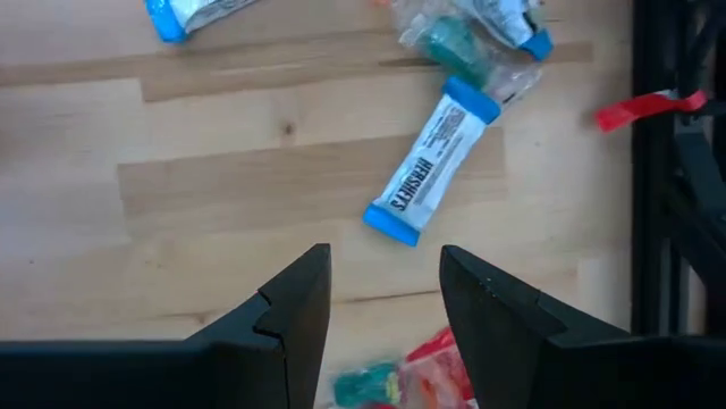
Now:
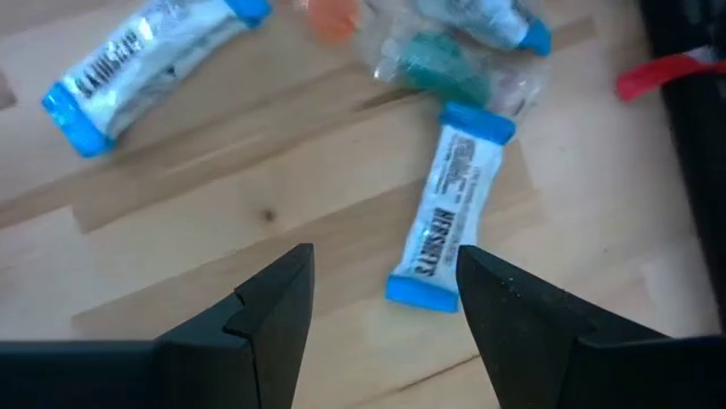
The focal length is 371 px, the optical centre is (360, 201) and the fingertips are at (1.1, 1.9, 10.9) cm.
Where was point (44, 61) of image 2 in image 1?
out of view
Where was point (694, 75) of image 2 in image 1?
[660, 114]
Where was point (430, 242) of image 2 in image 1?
[408, 183]
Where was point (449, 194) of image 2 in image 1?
[433, 149]
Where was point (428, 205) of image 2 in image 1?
[414, 154]
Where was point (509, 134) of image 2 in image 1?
[495, 116]
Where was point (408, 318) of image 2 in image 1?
[376, 242]
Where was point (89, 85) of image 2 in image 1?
out of view
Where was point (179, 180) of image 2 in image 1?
[228, 81]
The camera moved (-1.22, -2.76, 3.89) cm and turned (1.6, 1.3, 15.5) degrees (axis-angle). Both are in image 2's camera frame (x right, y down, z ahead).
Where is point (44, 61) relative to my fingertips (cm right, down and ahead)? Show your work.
In image 1: out of view, so can't triangulate
Depth by eye ≈ 14.6 cm
Right of the camera ≈ -12.6 cm
Down from the camera ≈ -5.6 cm
From the fingertips = (right, down, depth) − fingertips = (-12.6, -5.6, 14.6) − (1.1, 1.9, 10.9) = (-13.7, -7.5, 3.7) cm
Between the fingers? no
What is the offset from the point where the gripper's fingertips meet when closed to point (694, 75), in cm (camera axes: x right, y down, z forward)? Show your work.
In image 1: (660, 114)
Lens distortion: small
Corrected for the turn = (660, 114) rotated by (-1.6, -1.3, -15.5) degrees = (612, 52)
Parallax in x = 612 − 694 = -82 px
Pixels from centre = 612 − 360 = 252 px
Depth = (focal length × move right − pixels from centre × move ahead) / parallax = (371 × (-1.22) − 252 × 3.89) / (-82) = (-452.62 − 980.28) / (-82) = -1432.9 / (-82) = 17.5 cm
Right of the camera ≈ 16.0 cm
Down from the camera ≈ -6.0 cm
From the fingertips = (right, down, depth) − fingertips = (16.0, -6.0, 17.5) − (1.1, 1.9, 10.9) = (14.9, -7.9, 6.6) cm
Between the fingers? no
